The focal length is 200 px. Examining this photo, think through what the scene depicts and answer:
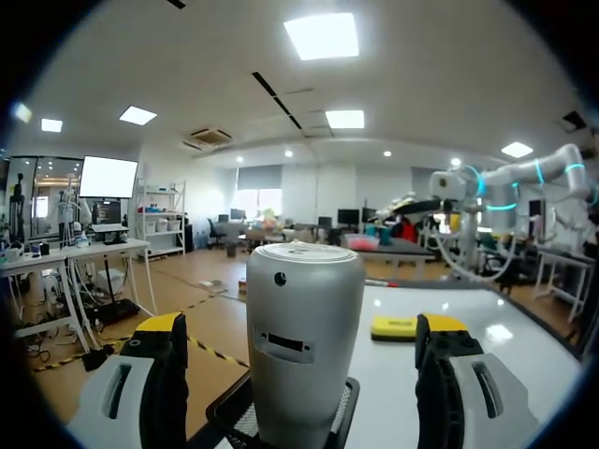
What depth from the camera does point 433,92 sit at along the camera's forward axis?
1633mm

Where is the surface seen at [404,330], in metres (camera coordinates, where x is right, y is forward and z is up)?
(0.175, 0.283, -0.173)

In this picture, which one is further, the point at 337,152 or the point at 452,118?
the point at 337,152

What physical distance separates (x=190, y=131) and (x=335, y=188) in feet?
12.46

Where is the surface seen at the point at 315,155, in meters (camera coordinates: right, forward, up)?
(0.290, 4.664, 1.879)

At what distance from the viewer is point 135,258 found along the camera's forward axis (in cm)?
310.1

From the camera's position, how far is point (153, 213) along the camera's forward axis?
3.24m

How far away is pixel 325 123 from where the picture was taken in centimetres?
315.1

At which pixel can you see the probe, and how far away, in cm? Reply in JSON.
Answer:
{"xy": [304, 347], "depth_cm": 6.3}

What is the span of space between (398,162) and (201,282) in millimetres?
5048

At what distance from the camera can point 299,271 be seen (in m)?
0.06

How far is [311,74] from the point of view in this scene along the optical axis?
177.4 cm

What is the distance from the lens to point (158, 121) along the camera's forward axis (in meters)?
2.38

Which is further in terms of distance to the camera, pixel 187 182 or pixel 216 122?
pixel 187 182

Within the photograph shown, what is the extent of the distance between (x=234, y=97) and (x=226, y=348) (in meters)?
2.96

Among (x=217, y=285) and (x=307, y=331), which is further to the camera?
(x=217, y=285)

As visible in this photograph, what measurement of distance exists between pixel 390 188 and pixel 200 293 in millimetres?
4850

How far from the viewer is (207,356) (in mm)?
1088
